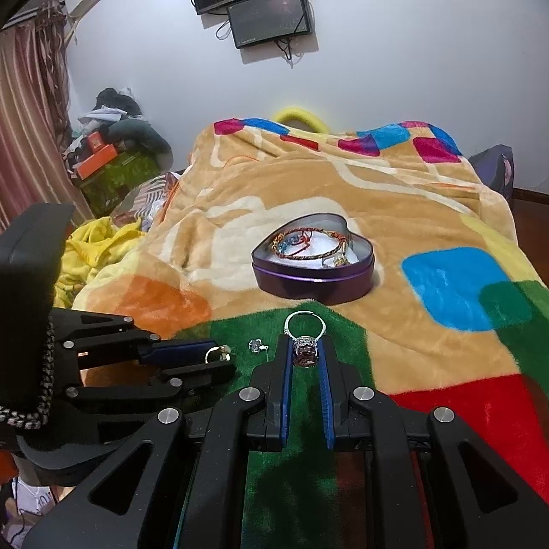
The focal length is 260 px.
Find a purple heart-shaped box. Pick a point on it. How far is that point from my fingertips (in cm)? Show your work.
Where the fingertips would meet: at (301, 351), depth ~ 12.9 cm
Purple heart-shaped box: at (335, 284), depth ~ 19.5 cm
Ahead = object depth - fingertip depth = 19.5 - 12.9 = 6.6 cm
Right of the fingertips ~ 2.6 cm
Down from the fingertips ~ -3.2 cm
Straight-line distance = sqrt(ahead**2 + right**2 + down**2) = sqrt(6.6**2 + 2.6**2 + (-3.2)**2) = 7.8 cm
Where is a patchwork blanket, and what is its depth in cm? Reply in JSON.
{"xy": [460, 324], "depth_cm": 16.4}
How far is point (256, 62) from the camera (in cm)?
103.1
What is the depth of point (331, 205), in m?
0.313
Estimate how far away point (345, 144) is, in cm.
67.9
